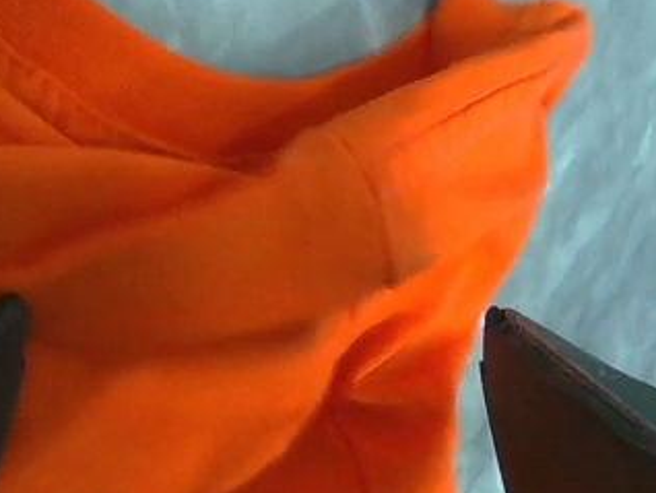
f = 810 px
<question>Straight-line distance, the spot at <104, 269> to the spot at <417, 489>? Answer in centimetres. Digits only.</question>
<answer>9.1</answer>
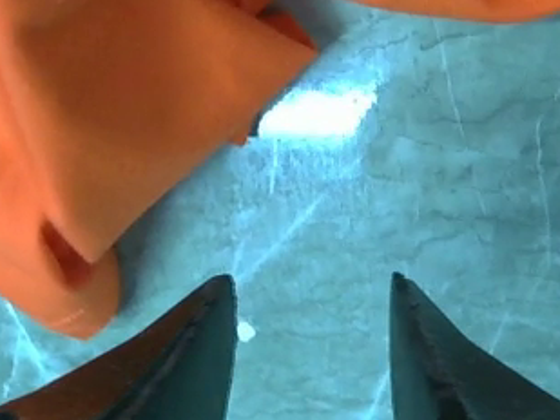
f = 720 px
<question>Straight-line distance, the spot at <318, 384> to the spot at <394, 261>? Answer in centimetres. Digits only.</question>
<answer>5.2</answer>
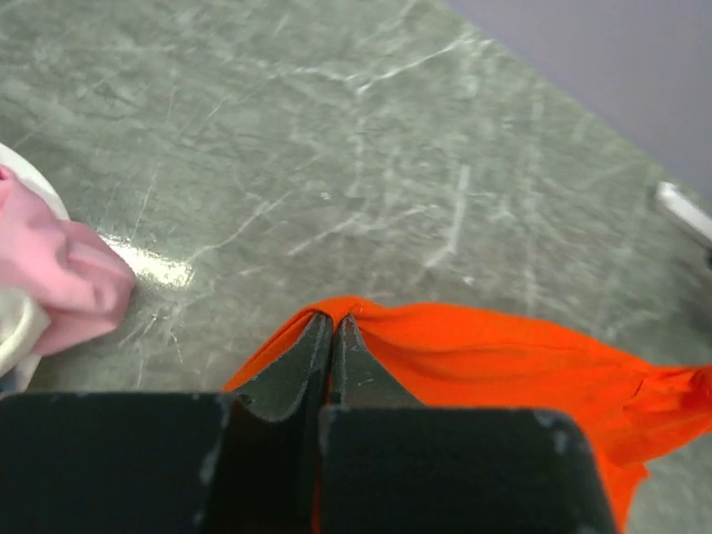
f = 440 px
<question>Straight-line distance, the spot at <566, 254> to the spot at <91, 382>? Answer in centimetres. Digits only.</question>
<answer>50.9</answer>
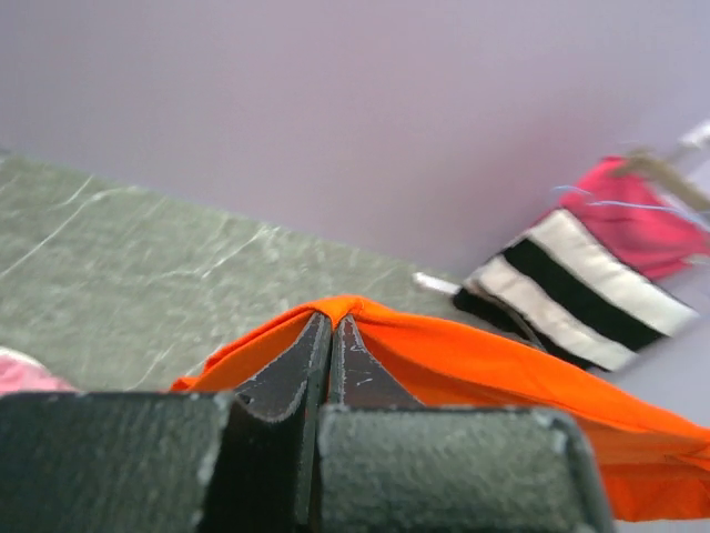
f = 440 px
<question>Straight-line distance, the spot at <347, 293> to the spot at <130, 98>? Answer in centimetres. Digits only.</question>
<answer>48.9</answer>
